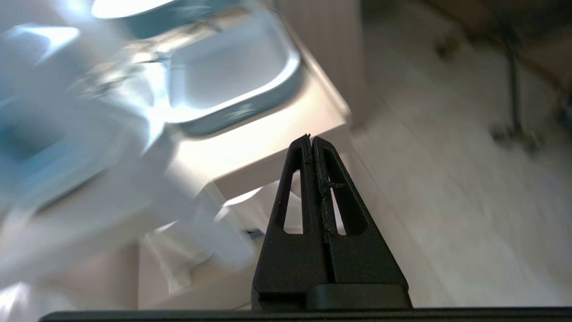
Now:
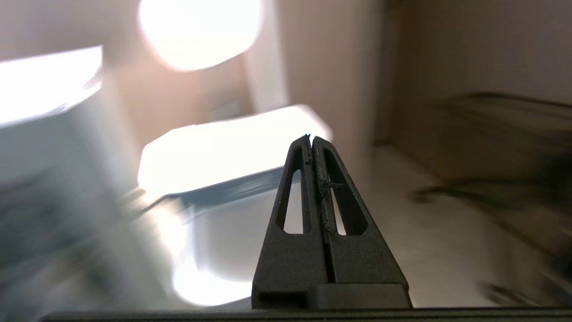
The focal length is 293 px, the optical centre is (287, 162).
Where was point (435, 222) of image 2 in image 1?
[447, 72]
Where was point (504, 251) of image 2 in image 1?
[519, 89]
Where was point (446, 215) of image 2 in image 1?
[461, 63]
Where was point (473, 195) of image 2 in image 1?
[495, 37]
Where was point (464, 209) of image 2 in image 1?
[483, 53]
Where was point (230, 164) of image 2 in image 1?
out of view
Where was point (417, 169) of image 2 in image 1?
[436, 19]
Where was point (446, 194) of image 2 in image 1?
[465, 41]
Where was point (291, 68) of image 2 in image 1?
out of view
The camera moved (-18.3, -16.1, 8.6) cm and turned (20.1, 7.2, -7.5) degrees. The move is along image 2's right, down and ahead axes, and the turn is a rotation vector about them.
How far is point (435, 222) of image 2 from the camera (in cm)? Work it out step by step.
Same point in image 1: (447, 72)
Lens distortion: small
With the camera's turn undone = (447, 72) rotated by (-20.1, -7.2, 7.5) degrees = (401, 197)
Parallax in x = 401 - 435 = -34 px
Pixels from centre = 401 - 287 = 114 px
Depth = (focal length * move right - pixels from centre * move ahead) / parallax = (293 * (-18.3) - 114 * 8.6) / (-34) = (-5361.9 - 980.4) / (-34) = -6342.3 / (-34) = 186.5 cm
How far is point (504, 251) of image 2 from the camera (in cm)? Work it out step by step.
Same point in image 1: (519, 89)
Lens distortion: small
With the camera's turn undone = (519, 89) rotated by (-20.1, -7.2, 7.5) degrees = (463, 221)
Parallax in x = 463 - 504 = -41 px
Pixels from centre = 463 - 287 = 176 px
Depth = (focal length * move right - pixels from centre * move ahead) / parallax = (293 * (-18.3) - 176 * 8.6) / (-41) = (-5361.9 - 1513.6) / (-41) = -6875.5 / (-41) = 167.7 cm
